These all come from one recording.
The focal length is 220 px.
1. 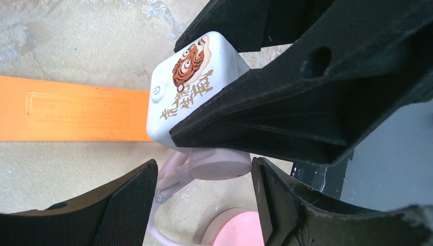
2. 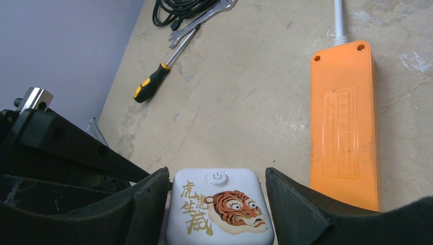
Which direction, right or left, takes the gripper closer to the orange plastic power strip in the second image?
right
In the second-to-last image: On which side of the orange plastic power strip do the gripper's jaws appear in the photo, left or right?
right
